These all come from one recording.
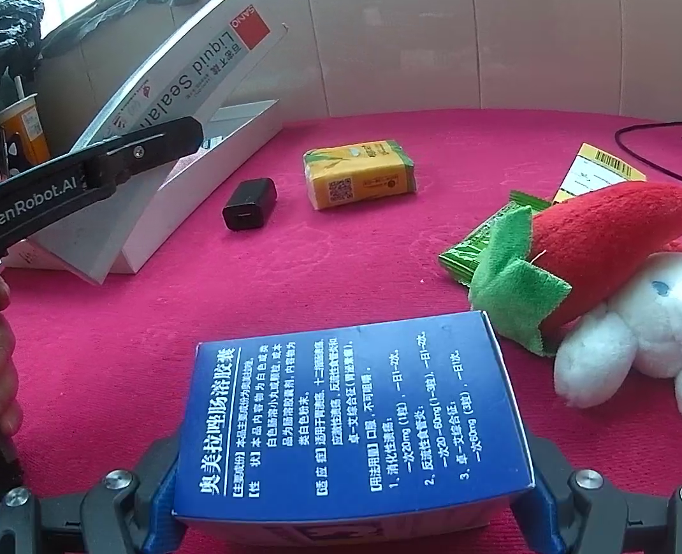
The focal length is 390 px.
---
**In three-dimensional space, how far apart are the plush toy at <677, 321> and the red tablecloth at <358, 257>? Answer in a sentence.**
The segment joining the plush toy at <677, 321> and the red tablecloth at <358, 257> has a length of 6.7 inches.

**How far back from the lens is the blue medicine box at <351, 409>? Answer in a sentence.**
The estimated depth of the blue medicine box at <351, 409> from the camera is 3.3 inches.

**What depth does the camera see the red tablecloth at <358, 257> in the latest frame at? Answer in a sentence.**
By my estimate, the red tablecloth at <358, 257> in the latest frame is 9.0 inches from the camera.

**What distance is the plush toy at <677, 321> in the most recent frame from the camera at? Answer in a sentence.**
Seen from the camera, the plush toy at <677, 321> in the most recent frame lies at a depth of 3.9 inches.

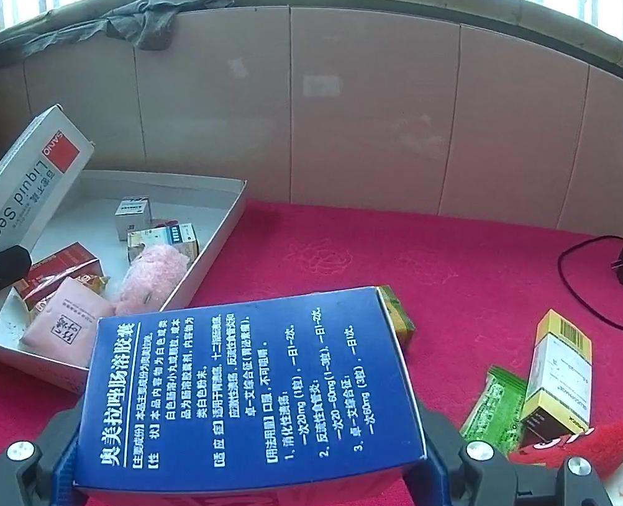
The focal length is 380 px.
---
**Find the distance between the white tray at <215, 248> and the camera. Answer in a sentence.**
The range from the camera to the white tray at <215, 248> is 14.0 inches.

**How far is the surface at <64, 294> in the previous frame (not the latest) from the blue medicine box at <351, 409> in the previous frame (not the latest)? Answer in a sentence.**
The Euclidean distance from the surface at <64, 294> in the previous frame (not the latest) to the blue medicine box at <351, 409> in the previous frame (not the latest) measures 11.1 inches.

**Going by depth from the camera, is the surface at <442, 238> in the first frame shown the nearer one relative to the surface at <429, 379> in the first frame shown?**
No

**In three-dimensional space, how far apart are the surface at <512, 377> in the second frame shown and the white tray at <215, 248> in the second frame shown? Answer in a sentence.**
The surface at <512, 377> in the second frame shown and the white tray at <215, 248> in the second frame shown are 11.2 inches apart.

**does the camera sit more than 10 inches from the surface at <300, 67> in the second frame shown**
Yes

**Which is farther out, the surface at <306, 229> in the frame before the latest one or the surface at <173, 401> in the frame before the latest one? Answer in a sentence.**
Comparing the surface at <306, 229> in the frame before the latest one with the surface at <173, 401> in the frame before the latest one, the object at greater depth is the surface at <306, 229> in the frame before the latest one.

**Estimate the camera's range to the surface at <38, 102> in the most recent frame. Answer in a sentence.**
The surface at <38, 102> in the most recent frame lies at roughly 16.8 inches from the camera.

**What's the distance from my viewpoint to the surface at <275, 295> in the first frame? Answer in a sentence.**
Looking through the camera, the surface at <275, 295> in the first frame is about 8.3 inches away.

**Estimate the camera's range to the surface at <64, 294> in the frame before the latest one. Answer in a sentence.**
The camera sees the surface at <64, 294> in the frame before the latest one at a depth of 10.1 inches.

